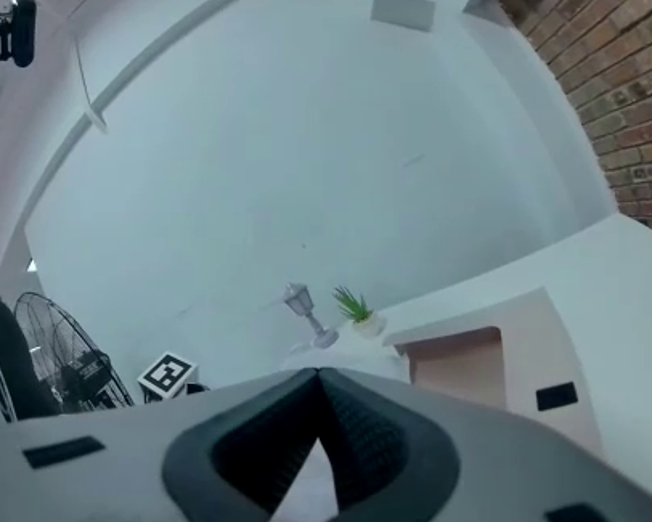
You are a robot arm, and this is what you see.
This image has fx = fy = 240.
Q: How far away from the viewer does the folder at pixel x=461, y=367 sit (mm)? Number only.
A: 291
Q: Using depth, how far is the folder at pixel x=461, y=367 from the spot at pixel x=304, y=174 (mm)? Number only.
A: 678
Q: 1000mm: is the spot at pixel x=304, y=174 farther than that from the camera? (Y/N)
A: N
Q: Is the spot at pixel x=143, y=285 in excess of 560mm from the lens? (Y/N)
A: Y
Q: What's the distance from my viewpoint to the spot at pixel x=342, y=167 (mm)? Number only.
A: 744
